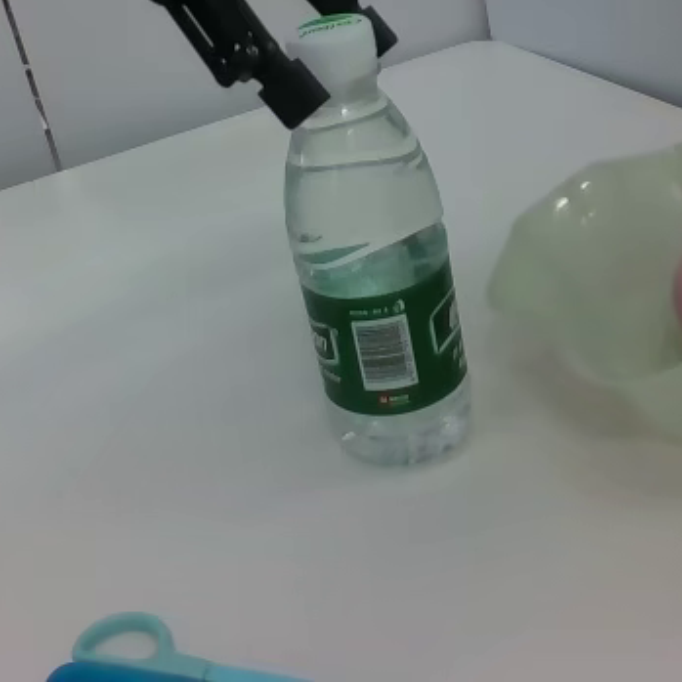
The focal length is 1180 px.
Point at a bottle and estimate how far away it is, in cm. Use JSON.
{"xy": [380, 301], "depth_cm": 44.0}
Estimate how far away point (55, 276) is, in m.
0.71
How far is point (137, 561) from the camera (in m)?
0.46
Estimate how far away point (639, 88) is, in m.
0.80
